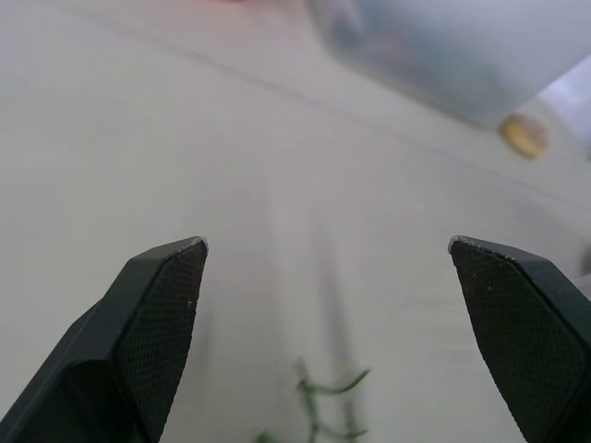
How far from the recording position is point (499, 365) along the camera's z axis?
78 millimetres

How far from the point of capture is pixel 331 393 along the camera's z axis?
0.184 meters

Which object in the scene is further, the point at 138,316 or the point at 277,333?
the point at 277,333

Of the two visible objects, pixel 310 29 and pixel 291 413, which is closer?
pixel 291 413

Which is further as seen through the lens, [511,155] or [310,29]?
[511,155]

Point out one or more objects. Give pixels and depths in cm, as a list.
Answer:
- stems (310, 408): 17.4 cm

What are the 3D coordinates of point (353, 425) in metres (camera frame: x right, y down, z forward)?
(0.028, 0.102, 0.181)

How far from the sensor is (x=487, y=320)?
82 mm

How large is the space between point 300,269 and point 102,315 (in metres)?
0.162

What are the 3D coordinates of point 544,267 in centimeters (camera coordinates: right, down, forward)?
(4.9, 0.9, 7.1)

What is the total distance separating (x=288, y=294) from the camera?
0.668 feet

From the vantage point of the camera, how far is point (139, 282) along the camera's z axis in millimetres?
68

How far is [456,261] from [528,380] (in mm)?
36

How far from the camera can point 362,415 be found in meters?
0.186

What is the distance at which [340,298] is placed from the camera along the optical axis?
0.221 m

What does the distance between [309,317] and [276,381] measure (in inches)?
1.65

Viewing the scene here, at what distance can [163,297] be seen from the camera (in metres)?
0.071

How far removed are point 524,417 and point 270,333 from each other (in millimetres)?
130
